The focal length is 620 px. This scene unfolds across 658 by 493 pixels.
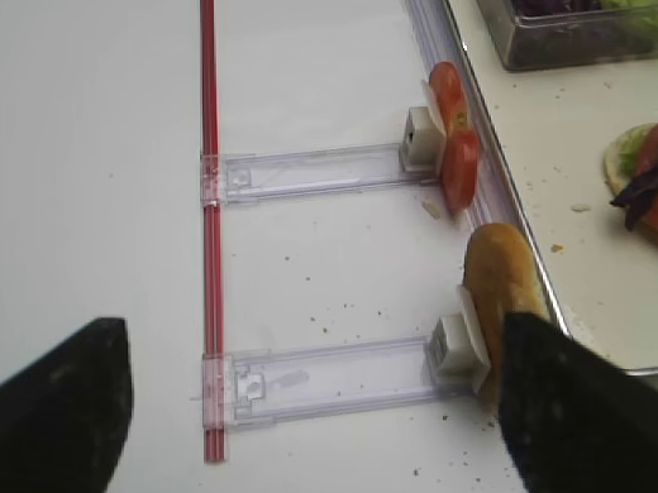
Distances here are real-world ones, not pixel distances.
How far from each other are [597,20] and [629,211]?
144mm

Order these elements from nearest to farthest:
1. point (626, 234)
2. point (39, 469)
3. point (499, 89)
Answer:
point (39, 469) → point (626, 234) → point (499, 89)

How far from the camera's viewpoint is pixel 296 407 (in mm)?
328

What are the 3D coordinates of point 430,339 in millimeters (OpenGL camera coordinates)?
(56, -51, -348)

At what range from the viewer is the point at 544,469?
4.24 inches

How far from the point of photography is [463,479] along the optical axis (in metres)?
0.311

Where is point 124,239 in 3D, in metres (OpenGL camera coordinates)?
(-0.126, 0.004, -0.379)

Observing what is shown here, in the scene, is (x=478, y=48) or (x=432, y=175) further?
(x=478, y=48)

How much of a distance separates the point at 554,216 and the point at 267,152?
0.188 meters

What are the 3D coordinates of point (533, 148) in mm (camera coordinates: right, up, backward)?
(136, 65, -415)

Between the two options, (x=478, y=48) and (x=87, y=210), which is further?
(x=478, y=48)

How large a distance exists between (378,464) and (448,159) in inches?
6.80

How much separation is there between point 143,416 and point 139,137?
19.3cm

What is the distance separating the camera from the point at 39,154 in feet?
1.356

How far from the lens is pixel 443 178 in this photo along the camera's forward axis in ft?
1.260

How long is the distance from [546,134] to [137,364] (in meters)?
0.298

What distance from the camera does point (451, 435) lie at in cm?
32.2

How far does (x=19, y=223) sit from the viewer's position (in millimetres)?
386

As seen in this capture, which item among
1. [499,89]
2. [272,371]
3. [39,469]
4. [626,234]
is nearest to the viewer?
[39,469]

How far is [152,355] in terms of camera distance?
342mm

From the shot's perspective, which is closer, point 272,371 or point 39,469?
point 39,469

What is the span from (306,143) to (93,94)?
0.534 ft

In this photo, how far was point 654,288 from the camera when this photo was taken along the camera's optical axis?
36.2cm
